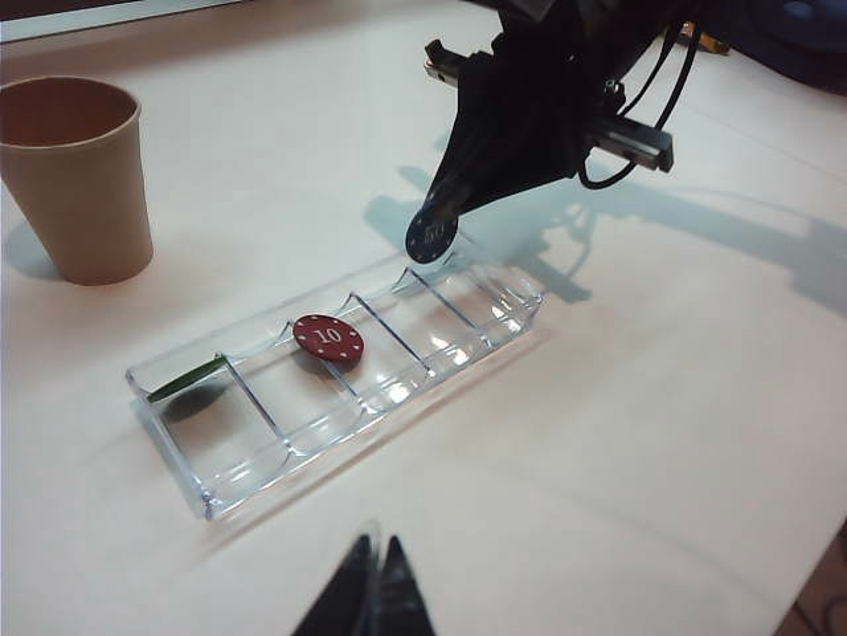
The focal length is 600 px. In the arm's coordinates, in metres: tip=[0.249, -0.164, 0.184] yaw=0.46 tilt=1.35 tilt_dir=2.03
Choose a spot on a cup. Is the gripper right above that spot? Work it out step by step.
Cup: pixel (72, 172)
Going straight down, the gripper lands: below the image
Offset right in the image: about -0.163 m
Offset up in the image: about 0.210 m
Image right, in the arm's axes = (cos(yaw), sin(yaw)) = (cos(0.46), sin(0.46)) = (0.896, 0.444)
Image up, in the arm's axes = (-sin(yaw), cos(yaw)) = (-0.444, 0.896)
Move = offset right * image right + offset up * image up = -0.163 * (0.896, 0.444) + 0.210 * (-0.444, 0.896) = (-0.239, 0.116) m
Target = tip + move = (0.249, -0.164) + (-0.239, 0.116) = (0.010, -0.048) m
Distance to move = sqrt((-0.239)^2 + 0.116^2) = 0.266 m
Lined up (within 0.02 m)? 0.266 >= 0.02, so no
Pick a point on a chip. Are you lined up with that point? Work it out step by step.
Chip: pixel (432, 236)
Going straight down, the gripper lands: below the image
Offset right in the image: about 0.008 m
Offset up in the image: about 0.247 m
Image right, in the arm's axes = (cos(yaw), sin(yaw)) = (cos(0.46), sin(0.46)) = (0.896, 0.444)
Image up, in the arm's axes = (-sin(yaw), cos(yaw)) = (-0.444, 0.896)
Move = offset right * image right + offset up * image up = 0.008 * (0.896, 0.444) + 0.247 * (-0.444, 0.896) = (-0.103, 0.225) m
Target = tip + move = (0.249, -0.164) + (-0.103, 0.225) = (0.146, 0.061) m
Distance to move = sqrt((-0.103)^2 + 0.225^2) = 0.247 m
Lined up (within 0.02 m)? 0.247 >= 0.02, so no
